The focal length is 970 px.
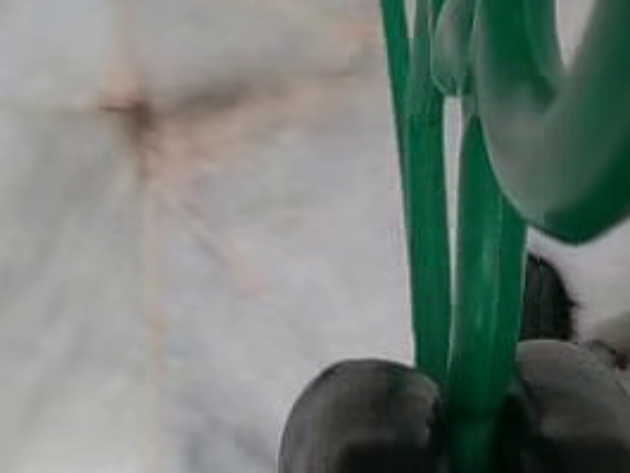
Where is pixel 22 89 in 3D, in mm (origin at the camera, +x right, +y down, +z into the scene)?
(-190, -95, 666)

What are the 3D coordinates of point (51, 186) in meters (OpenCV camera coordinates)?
(-0.173, -0.032, 0.664)

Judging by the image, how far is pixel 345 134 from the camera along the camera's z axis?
63.3 centimetres

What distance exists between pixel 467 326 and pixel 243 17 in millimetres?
583

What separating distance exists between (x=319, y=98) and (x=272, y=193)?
6.8 centimetres

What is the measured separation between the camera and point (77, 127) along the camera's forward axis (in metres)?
0.661

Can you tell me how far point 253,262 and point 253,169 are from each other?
60 millimetres

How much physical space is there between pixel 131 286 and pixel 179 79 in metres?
0.139

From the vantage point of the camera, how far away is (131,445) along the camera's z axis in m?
0.655

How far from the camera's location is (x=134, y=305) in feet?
2.150

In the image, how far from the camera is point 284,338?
2.096 ft

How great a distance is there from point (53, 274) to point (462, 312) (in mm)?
611

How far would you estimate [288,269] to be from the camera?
63.9 cm

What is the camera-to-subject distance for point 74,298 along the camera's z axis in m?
0.662

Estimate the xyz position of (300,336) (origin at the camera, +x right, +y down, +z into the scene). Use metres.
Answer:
(-0.008, 0.066, 0.637)

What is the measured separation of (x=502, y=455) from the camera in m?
0.075

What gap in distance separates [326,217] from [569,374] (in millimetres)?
555

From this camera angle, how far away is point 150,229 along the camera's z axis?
0.653 metres
